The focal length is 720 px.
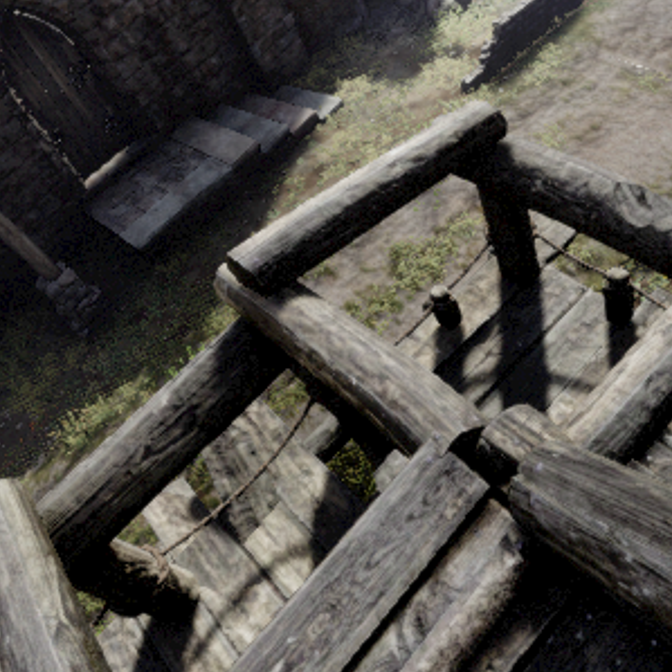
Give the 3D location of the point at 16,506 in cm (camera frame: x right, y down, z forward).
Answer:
(-199, 101, 485)

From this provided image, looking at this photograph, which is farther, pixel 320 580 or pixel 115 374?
pixel 115 374

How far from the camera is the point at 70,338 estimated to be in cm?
1368

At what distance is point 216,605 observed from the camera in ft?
22.5

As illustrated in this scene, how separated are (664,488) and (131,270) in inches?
496

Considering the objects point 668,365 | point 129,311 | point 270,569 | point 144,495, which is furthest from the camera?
point 129,311

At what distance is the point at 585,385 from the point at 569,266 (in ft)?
13.0

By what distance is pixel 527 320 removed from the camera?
24.8 feet

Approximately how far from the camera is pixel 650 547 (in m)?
2.59

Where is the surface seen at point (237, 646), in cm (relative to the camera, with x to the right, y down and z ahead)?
(-81, 248, 661)

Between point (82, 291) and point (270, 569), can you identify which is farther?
point (82, 291)

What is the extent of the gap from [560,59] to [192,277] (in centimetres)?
840

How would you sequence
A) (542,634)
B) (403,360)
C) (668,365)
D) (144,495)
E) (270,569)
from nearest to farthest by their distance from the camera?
(542,634)
(668,365)
(403,360)
(144,495)
(270,569)

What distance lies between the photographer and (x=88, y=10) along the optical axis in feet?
42.1

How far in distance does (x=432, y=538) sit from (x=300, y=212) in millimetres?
2319

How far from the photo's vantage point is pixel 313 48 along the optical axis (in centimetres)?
1671

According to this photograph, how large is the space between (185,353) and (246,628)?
20.4ft

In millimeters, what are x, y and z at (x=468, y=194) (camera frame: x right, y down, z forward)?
(2285, -2473, 12067)

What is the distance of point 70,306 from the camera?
13020 millimetres

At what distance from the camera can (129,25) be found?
532 inches

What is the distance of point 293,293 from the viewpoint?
190 inches

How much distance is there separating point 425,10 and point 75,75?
8176 millimetres
